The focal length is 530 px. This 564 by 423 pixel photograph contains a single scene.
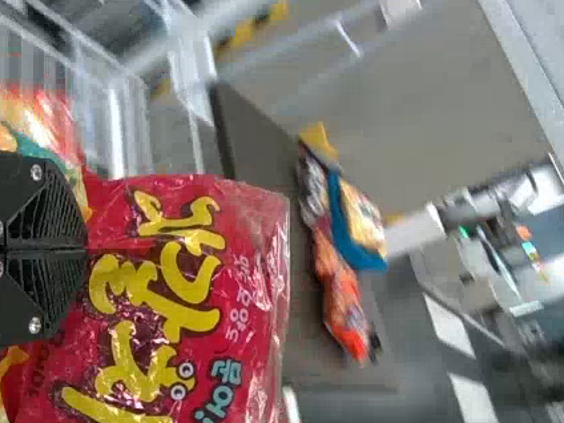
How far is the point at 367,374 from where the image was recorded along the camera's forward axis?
1352mm

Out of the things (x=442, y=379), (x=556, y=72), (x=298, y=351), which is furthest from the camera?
(x=442, y=379)

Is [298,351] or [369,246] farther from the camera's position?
[369,246]

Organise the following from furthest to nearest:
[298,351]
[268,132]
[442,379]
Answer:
[442,379] > [268,132] > [298,351]

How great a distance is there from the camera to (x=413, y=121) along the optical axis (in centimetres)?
175.2

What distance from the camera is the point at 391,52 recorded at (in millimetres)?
1636

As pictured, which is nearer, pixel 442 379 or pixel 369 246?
pixel 369 246

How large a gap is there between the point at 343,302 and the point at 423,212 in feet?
4.301

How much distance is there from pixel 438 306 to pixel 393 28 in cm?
520.8

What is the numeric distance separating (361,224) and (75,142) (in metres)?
1.085

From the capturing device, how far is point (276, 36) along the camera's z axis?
2.041 m

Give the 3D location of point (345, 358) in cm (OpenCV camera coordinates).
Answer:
(15.4, 36.1, 126.7)

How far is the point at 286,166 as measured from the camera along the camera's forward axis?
145.5cm

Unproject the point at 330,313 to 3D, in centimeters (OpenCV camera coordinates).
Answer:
(11.1, 23.6, 120.4)

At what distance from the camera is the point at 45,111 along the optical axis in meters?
0.477

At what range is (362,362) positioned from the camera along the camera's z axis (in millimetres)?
1347

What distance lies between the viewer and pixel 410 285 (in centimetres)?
560.7

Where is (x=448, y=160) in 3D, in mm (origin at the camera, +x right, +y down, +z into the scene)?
(619, -188, 1989)

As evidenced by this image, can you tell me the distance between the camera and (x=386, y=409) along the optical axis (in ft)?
12.224

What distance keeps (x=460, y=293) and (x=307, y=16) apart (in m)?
6.009

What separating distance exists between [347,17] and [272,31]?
579mm

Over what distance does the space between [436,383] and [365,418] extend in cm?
188.1

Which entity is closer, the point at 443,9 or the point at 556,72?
the point at 556,72
